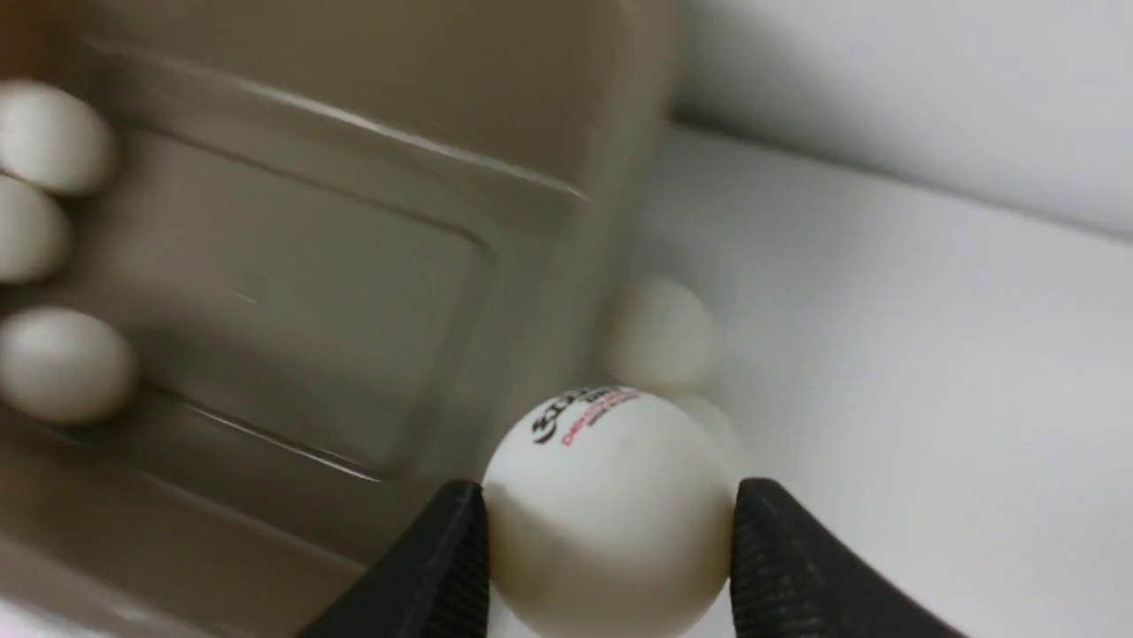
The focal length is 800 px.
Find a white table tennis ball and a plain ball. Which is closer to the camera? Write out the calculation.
White table tennis ball: pixel (607, 490), depth ≈ 10.7 cm
Plain ball: pixel (57, 136), depth ≈ 31.7 cm
Depths: 10.7 < 31.7
Answer: white table tennis ball
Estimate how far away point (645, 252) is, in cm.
31.1
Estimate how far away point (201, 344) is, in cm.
31.4
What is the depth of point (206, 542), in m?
0.255
